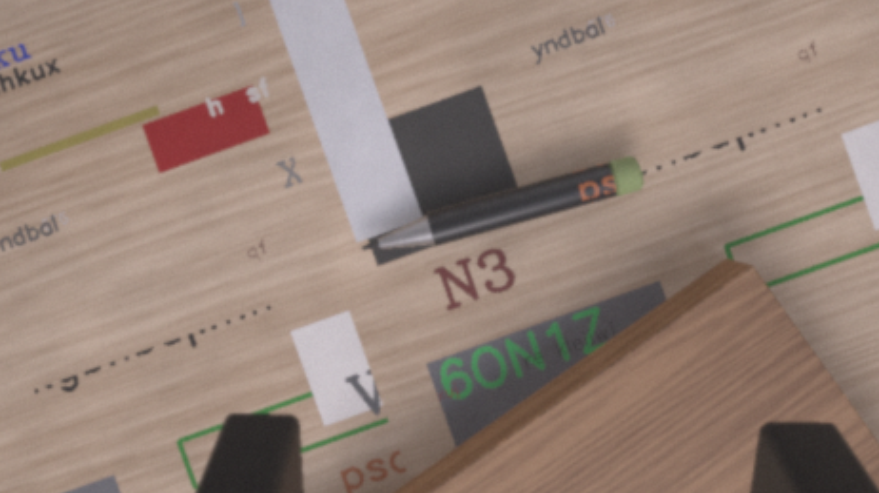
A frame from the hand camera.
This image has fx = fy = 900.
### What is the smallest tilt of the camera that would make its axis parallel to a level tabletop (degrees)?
approximately 86°

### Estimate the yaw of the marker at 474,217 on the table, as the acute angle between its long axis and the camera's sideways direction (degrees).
approximately 15°

